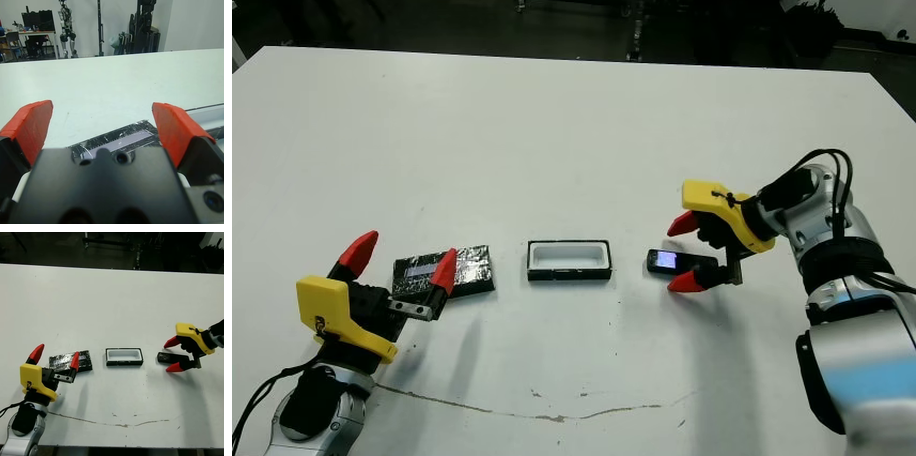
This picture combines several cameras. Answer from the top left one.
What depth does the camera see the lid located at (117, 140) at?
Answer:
roughly 0.17m
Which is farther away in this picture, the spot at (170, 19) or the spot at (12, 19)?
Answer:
the spot at (12, 19)
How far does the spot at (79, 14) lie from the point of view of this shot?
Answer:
roughly 1.62m
